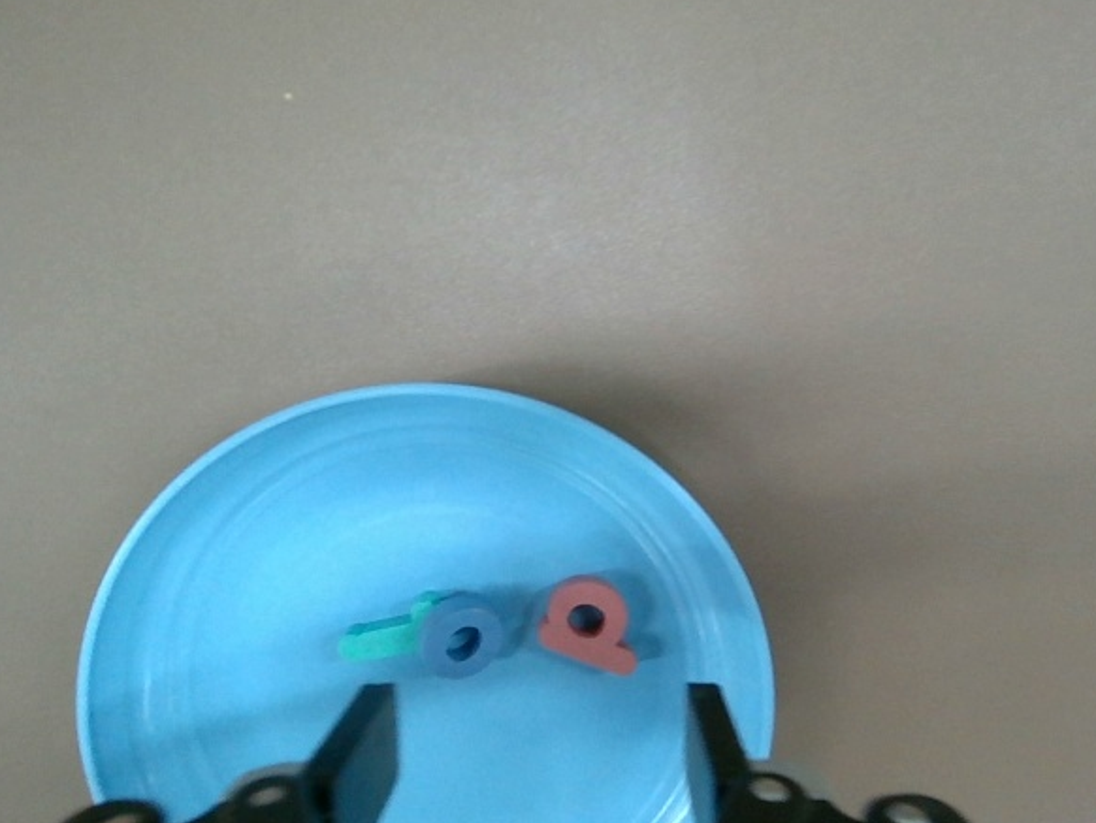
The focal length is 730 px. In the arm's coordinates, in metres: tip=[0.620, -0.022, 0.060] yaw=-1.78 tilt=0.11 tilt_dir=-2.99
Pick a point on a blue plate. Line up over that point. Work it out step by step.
Blue plate: pixel (360, 501)
Going straight down, the gripper lands at: (544, 613)
Offset right in the picture ~ -0.053 m
Offset up in the picture ~ 0.034 m
Picture right, in the arm's axes = (cos(yaw), sin(yaw)) = (cos(-1.78), sin(-1.78)) = (-0.208, -0.978)
Picture up, in the arm's axes = (-sin(yaw), cos(yaw)) = (0.978, -0.208)
Move = offset right * picture right + offset up * picture up = -0.053 * (-0.208, -0.978) + 0.034 * (0.978, -0.208) = (0.044, 0.045) m
New position = tip + move = (0.620, -0.022) + (0.044, 0.045) = (0.664, 0.023) m
Length of the move = sqrt(0.044**2 + 0.045**2) = 0.063 m
Lined up already (within 0.02 m)? 0.063 >= 0.02, so no
